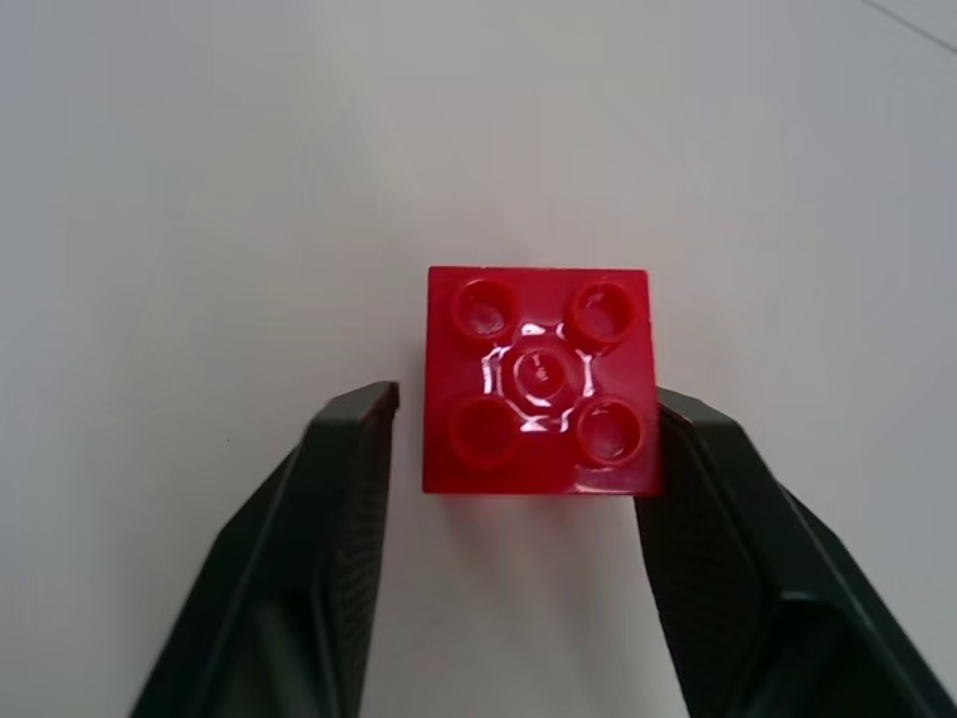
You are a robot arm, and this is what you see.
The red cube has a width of 3.2cm.
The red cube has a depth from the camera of 8.1cm.
